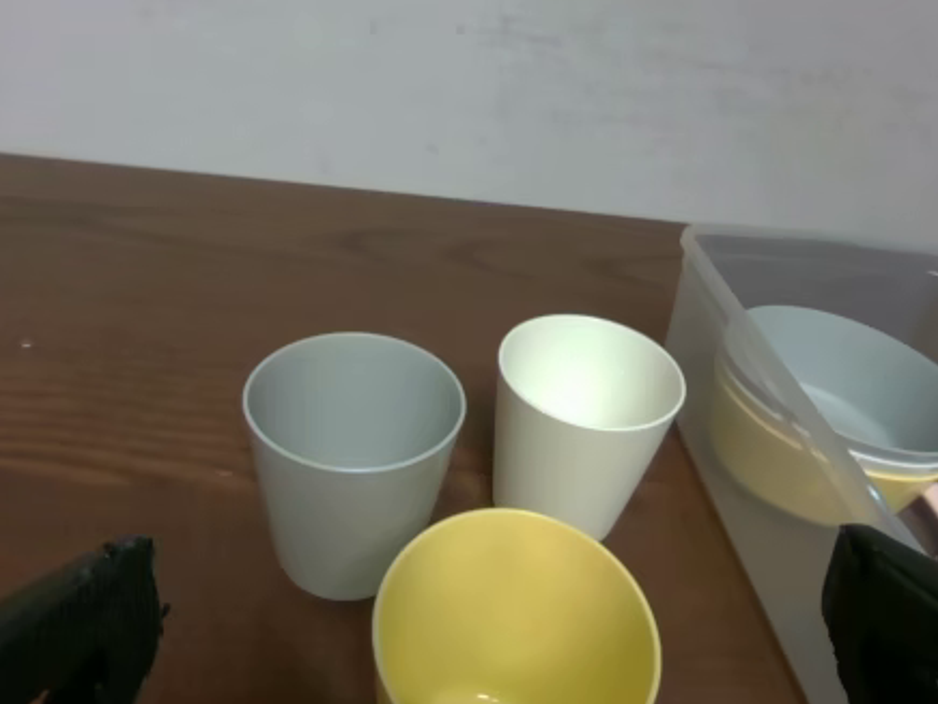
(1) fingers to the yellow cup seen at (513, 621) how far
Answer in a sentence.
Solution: The yellow cup seen at (513, 621) lies roughly 14.6 centimeters from the fingertips.
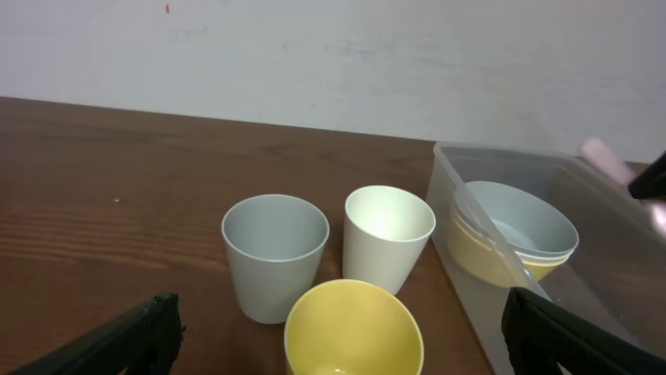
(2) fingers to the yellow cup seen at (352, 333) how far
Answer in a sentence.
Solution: The yellow cup seen at (352, 333) lies roughly 14.6 centimeters from the fingertips.
